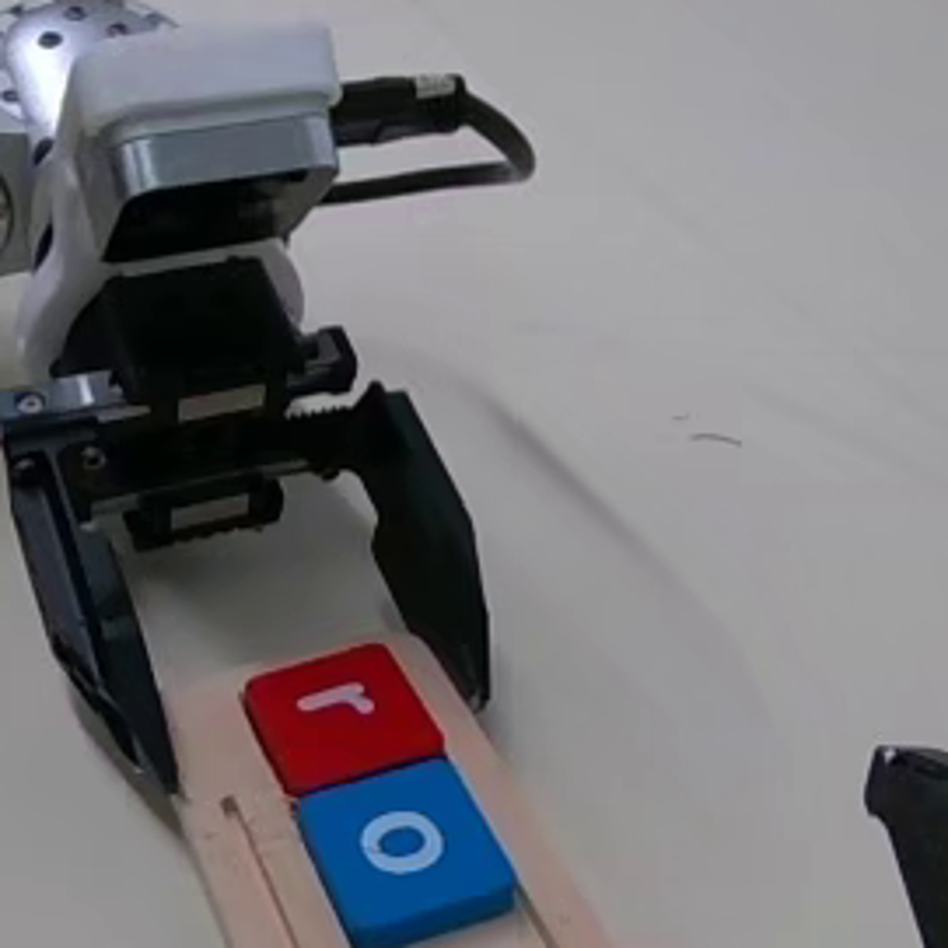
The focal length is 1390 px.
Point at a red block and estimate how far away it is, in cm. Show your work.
Location: (337, 722)
Opposite edges: (259, 741), (414, 696)
Apparent span = √((414 − 259)² + (741 − 696)²) = 161 px
True span ≈ 3.3 cm
Distance from the camera = focal length × true span ÷ apparent span = 1390 × 3.3 ÷ 161 = 28.5 cm
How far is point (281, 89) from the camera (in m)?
0.239
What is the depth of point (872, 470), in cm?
37.1
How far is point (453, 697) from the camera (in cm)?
28.5
